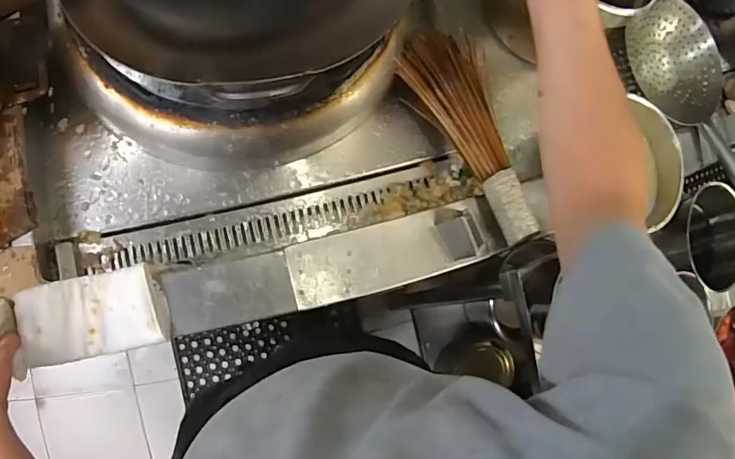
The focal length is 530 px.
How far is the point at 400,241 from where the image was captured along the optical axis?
63.9 centimetres

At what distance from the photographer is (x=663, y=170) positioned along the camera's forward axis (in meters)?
0.68

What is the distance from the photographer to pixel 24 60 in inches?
23.74

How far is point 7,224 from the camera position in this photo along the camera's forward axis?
546 mm

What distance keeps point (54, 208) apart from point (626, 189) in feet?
2.23

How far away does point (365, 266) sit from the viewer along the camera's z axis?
63.4 centimetres

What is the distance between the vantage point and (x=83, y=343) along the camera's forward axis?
0.54 meters

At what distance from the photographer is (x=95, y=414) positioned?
3.808 feet

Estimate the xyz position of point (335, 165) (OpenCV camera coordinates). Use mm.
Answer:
(-44, -88, 717)

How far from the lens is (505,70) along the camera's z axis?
28.48 inches

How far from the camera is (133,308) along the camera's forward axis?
1.818 feet

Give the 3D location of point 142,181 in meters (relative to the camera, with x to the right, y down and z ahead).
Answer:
(-0.303, -0.062, 0.666)

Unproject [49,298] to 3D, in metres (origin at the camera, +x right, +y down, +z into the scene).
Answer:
(-0.360, 0.094, 0.529)
